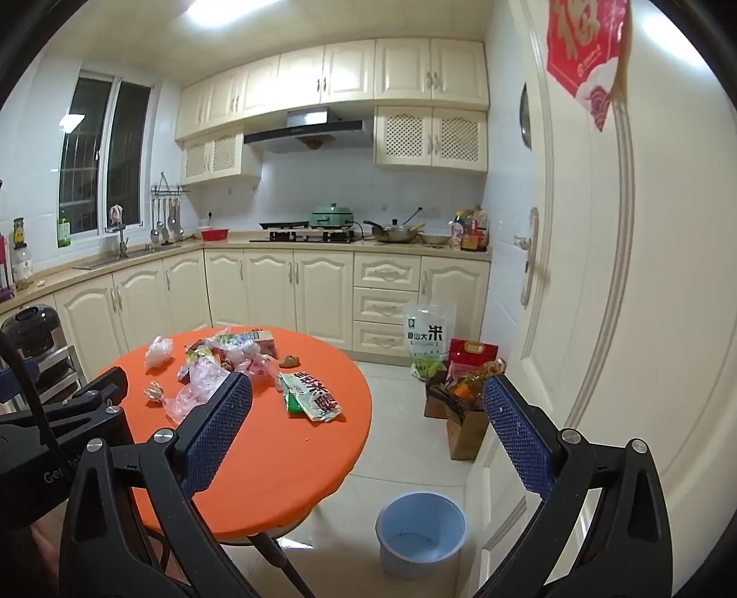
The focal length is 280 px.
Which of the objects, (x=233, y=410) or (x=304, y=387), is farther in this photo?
(x=304, y=387)

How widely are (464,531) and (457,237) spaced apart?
4.822 ft

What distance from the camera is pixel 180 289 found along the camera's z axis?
1.686 metres

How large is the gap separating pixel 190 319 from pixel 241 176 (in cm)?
121.7

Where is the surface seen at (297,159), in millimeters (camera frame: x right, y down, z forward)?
(-565, -1137, 2104)

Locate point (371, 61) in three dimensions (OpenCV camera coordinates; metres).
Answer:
(0.040, -1.547, 1.387)

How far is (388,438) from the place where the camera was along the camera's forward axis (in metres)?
1.167

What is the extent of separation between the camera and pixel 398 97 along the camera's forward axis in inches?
56.67

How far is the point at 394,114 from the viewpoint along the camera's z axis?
1570 mm

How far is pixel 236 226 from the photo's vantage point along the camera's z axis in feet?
7.750

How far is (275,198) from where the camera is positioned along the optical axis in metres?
2.226

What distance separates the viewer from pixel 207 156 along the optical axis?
6.365 ft

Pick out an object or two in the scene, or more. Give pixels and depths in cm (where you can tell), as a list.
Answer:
- light blue bin (421, 534): 64.7 cm
- green packet (309, 397): 38.8 cm
- rice sack (428, 338): 157.0 cm
- white door (622, 322)

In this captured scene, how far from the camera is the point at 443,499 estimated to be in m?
0.612

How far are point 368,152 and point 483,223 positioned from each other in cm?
105.4

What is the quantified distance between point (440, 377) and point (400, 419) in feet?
0.959

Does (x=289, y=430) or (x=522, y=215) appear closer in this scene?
(x=289, y=430)

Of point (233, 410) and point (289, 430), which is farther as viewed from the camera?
point (289, 430)
